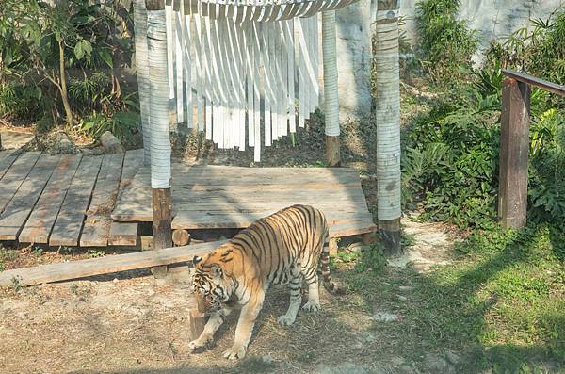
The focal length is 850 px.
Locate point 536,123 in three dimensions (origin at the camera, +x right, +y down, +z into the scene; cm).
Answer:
(246, -61, 825)

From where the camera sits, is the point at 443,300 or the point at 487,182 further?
the point at 487,182

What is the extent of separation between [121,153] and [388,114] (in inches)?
146

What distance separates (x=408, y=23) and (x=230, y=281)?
8.05 meters

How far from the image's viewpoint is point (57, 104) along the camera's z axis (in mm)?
11117

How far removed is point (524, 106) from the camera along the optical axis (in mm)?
7336

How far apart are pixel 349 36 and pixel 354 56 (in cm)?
29

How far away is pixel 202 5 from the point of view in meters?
6.61

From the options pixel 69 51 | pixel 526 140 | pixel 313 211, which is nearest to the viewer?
pixel 313 211

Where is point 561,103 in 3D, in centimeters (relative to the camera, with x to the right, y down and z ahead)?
(333, -100, 1016)

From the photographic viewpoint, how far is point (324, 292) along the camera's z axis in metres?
6.47

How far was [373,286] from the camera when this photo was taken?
6562mm

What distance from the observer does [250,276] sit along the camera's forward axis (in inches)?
214

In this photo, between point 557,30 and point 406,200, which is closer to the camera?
point 406,200

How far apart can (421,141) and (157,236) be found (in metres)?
2.93

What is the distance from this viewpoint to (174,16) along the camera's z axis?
7.21 m

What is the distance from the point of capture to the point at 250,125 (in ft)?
25.1

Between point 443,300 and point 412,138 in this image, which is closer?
point 443,300

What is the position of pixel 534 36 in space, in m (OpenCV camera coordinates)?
(3.45, -2.06, 11.68)

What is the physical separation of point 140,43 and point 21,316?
3294 millimetres

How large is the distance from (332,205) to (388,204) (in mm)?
704

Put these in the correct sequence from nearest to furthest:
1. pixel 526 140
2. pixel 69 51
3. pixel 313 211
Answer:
pixel 313 211
pixel 526 140
pixel 69 51

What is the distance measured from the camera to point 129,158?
353 inches
